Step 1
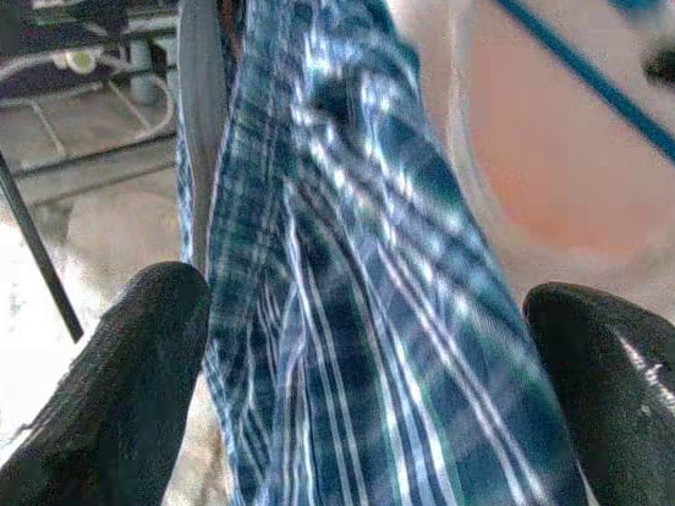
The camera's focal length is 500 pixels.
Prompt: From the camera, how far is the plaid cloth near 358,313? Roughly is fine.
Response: Roughly 5 inches

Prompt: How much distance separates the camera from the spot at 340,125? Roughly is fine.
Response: Roughly 5 inches

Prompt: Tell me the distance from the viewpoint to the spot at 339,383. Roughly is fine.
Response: Roughly 5 inches

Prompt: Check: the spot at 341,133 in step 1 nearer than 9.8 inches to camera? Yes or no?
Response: Yes

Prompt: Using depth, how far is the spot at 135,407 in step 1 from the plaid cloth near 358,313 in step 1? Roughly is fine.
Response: Roughly 3 inches

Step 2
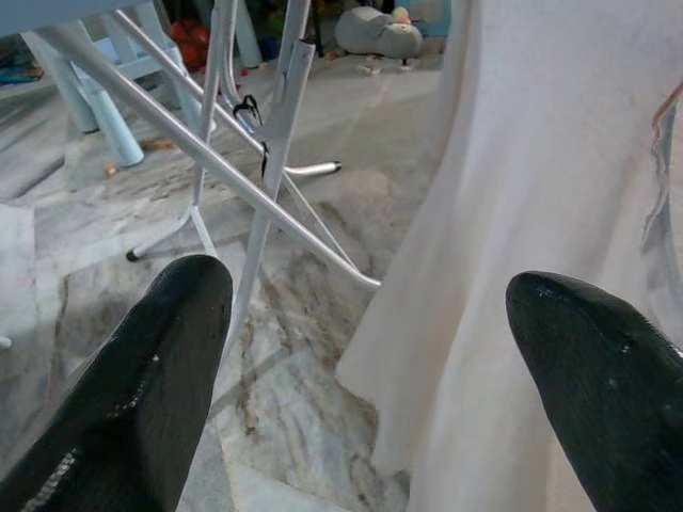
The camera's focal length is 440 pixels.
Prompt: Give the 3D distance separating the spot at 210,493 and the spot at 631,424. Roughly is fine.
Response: Roughly 30 inches

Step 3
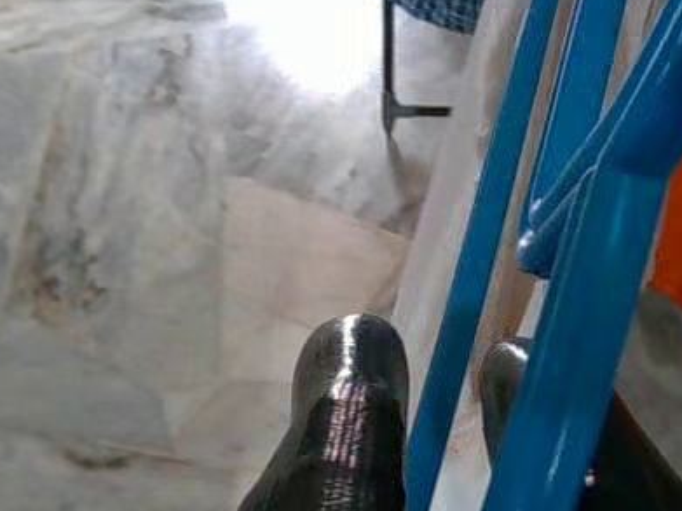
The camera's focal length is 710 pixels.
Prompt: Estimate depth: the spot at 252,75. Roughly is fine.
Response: Roughly 54 inches

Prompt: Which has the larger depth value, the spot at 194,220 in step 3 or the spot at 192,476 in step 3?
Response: The spot at 194,220 in step 3

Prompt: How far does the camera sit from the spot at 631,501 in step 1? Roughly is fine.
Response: Roughly 3 inches

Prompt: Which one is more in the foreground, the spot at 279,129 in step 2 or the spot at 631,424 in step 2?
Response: The spot at 631,424 in step 2

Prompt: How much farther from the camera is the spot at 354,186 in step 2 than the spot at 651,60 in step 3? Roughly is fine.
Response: 44 inches

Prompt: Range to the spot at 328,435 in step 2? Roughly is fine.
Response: Roughly 29 inches

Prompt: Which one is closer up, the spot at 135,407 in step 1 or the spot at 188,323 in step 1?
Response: The spot at 135,407 in step 1

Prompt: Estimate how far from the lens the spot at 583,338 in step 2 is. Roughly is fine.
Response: Roughly 3 inches

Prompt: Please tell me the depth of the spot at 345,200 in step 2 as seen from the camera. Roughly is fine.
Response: Roughly 45 inches

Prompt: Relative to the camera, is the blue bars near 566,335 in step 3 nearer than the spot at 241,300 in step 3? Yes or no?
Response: Yes

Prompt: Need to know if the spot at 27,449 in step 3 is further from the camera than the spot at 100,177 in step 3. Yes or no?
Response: No

